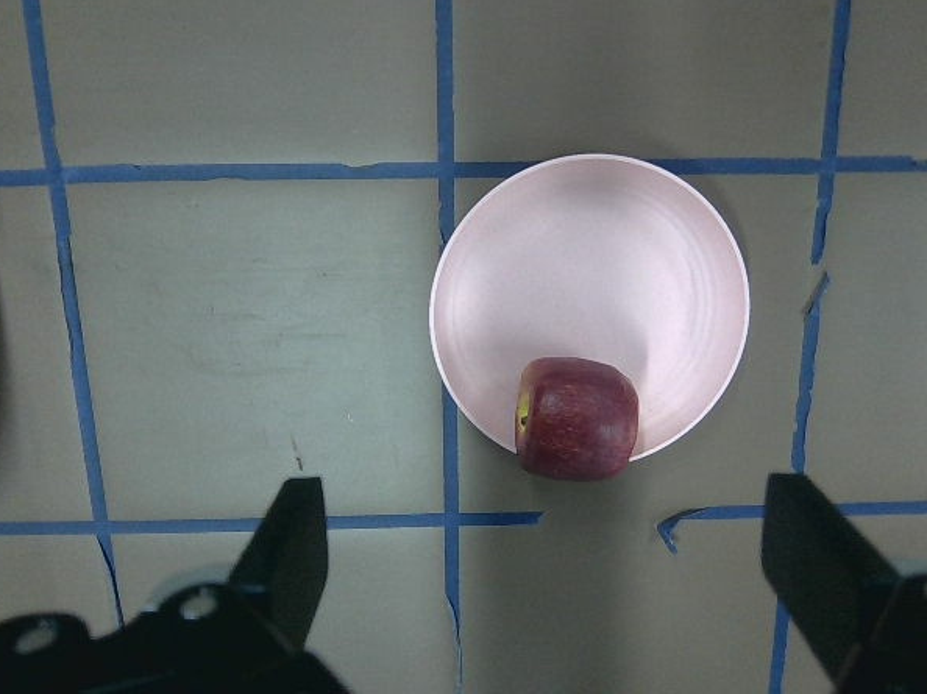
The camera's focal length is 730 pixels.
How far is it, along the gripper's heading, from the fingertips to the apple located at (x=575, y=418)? approx. 24.1 cm
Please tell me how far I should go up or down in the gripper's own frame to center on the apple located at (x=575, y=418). down by 6.9 cm
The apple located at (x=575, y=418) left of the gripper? no
